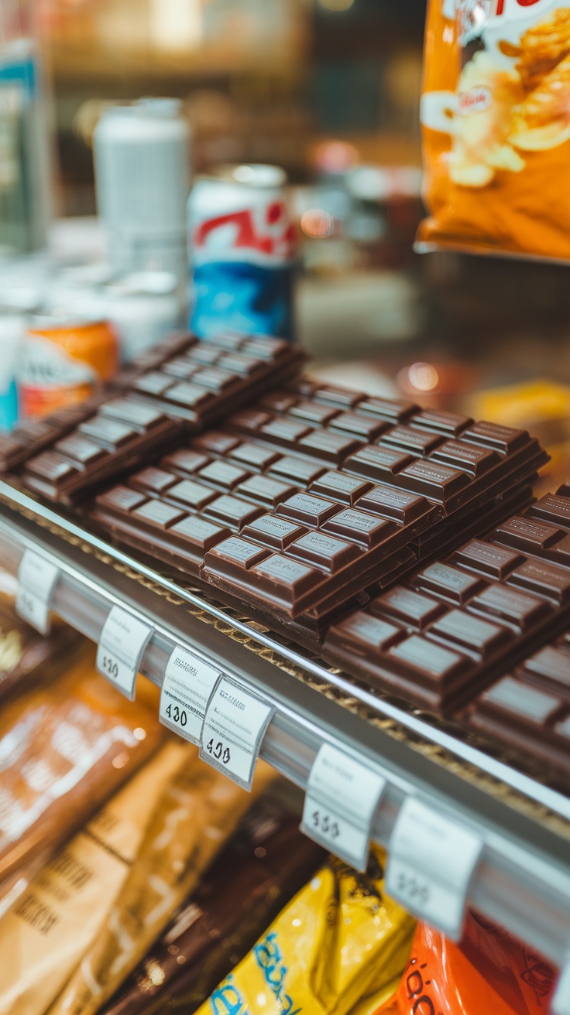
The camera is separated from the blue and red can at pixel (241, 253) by eight hundred forty-three millimetres.
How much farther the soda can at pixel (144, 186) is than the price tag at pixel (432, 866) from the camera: four hundred forty-four millimetres.
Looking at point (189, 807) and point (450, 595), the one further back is point (189, 807).
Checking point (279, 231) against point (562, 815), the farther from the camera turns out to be point (279, 231).
